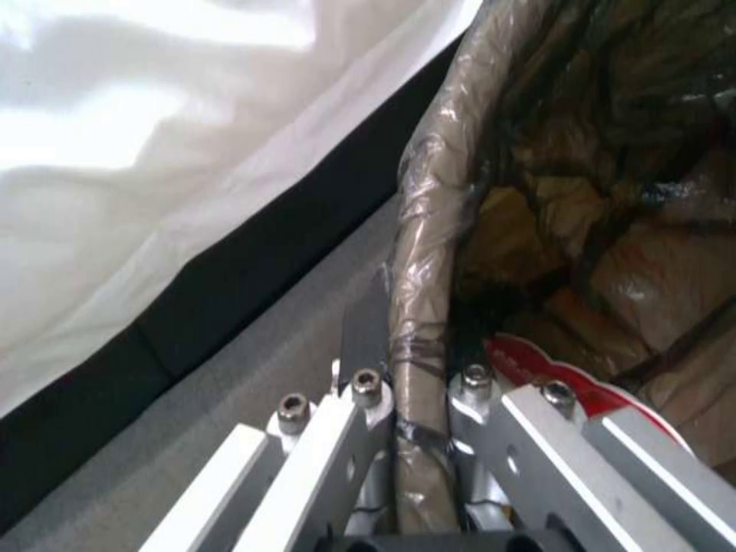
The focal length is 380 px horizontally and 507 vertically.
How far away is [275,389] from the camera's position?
15.63 inches

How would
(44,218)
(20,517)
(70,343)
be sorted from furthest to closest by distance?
1. (20,517)
2. (70,343)
3. (44,218)

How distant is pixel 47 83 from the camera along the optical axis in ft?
0.63

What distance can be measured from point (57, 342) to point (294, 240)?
22.1 cm

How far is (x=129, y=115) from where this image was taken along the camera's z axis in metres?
0.22

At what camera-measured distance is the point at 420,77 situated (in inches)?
17.04

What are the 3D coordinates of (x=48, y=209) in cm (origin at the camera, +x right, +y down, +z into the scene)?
(-18.2, -2.9, 21.1)

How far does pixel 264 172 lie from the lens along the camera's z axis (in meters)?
0.31

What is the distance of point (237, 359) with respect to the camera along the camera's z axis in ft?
1.33

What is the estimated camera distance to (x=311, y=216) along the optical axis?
0.42 meters

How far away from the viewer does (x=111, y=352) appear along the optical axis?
0.33 meters

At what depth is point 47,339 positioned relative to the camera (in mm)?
249

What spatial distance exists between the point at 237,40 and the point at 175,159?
72mm

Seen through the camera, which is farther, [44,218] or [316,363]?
[316,363]

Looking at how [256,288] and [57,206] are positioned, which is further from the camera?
[256,288]

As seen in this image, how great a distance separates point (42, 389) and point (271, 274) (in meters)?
0.21

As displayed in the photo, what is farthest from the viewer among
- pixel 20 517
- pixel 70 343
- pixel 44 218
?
pixel 20 517

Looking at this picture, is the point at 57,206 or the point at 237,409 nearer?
the point at 57,206

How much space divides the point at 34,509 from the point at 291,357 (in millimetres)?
248

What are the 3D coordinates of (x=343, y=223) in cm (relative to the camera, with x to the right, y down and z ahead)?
(-2.8, -5.1, 46.4)

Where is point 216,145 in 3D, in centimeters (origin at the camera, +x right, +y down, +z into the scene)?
(-10.6, -7.1, 26.3)

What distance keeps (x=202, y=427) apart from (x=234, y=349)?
2.63 inches

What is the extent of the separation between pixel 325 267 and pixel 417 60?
20.3 centimetres
